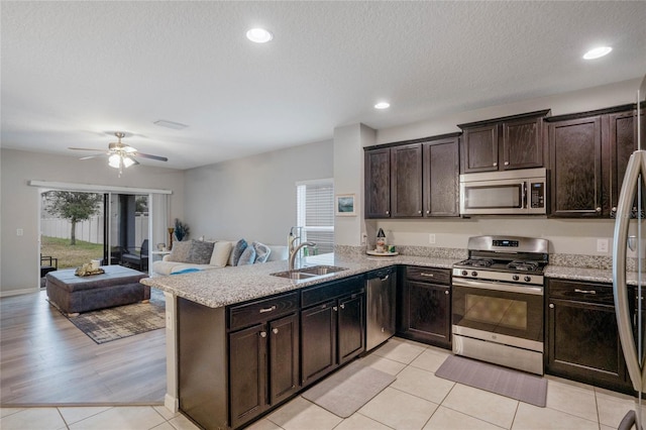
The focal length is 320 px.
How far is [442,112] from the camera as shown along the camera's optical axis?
3754 millimetres

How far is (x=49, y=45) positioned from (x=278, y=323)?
2526mm

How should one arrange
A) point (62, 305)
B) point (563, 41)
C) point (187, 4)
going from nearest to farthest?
point (187, 4), point (563, 41), point (62, 305)

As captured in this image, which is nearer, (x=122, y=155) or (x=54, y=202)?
(x=122, y=155)

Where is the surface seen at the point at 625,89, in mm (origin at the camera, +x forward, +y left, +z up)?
(2893, -2707, 1125)

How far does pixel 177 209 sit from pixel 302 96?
592 cm

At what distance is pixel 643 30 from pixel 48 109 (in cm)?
534

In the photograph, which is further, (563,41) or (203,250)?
(203,250)

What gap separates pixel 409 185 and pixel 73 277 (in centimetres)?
514

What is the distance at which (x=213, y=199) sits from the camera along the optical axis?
722cm

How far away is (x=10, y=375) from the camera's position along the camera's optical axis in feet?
9.30

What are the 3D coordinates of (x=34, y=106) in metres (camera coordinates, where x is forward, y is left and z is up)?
(3.47, 3.09, 1.16)

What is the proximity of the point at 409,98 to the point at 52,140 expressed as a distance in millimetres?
5365

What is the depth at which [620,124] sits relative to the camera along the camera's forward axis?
8.87 feet

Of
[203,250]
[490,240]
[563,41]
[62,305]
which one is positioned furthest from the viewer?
[203,250]

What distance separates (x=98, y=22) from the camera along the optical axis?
79.7 inches

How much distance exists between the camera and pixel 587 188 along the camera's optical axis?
2.85m

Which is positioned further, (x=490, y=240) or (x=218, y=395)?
(x=490, y=240)

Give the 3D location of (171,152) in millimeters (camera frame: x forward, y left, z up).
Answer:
(5977, 2811, 1149)

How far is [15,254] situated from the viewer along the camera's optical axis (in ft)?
18.9

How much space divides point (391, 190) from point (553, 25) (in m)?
2.24

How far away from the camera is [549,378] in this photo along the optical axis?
9.15ft

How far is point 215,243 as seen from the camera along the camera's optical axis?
626 centimetres
